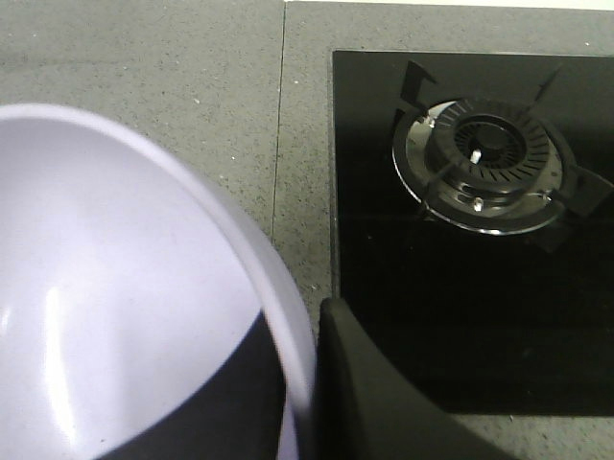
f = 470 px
The distance from the camera to point 413,317 is 39.1cm.
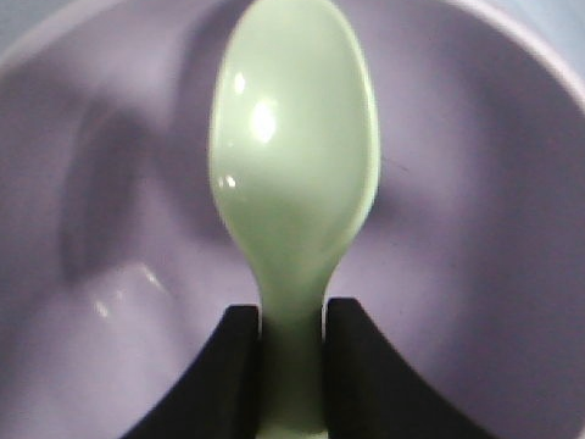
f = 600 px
The distance from the camera to point 234,161 is 11.8cm.
